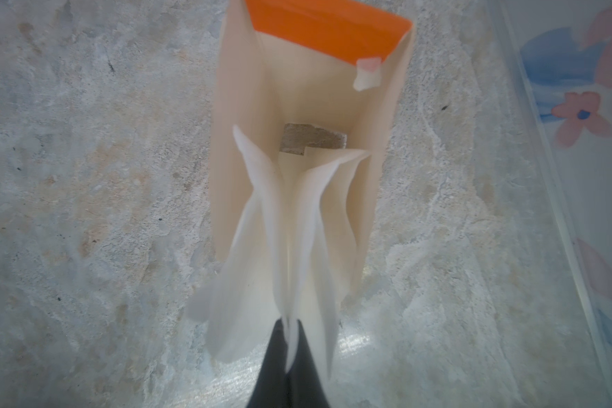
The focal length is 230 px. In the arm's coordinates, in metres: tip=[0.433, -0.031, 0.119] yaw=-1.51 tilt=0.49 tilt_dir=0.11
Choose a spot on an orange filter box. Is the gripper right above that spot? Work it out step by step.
Orange filter box: at (318, 29)
Going straight down, the gripper lands at: (288, 264)
Gap right in the image ~ 0.012 m
Gap up in the image ~ 0.099 m
Image right, in the arm's axes = (cos(yaw), sin(yaw)) = (cos(-1.51), sin(-1.51)) = (0.061, -0.998)
Image up, in the arm's axes = (-sin(yaw), cos(yaw)) = (0.998, 0.061)
Move = gap right * image right + gap up * image up = 0.012 * (0.061, -0.998) + 0.099 * (0.998, 0.061) = (0.100, -0.006) m
Goal = tip + move = (0.433, -0.031) + (0.100, -0.006) = (0.533, -0.037) m
Distance to move = sqrt(0.100**2 + (-0.006)**2) = 0.100 m
Lined up (within 0.02 m)? 0.100 >= 0.02, so no
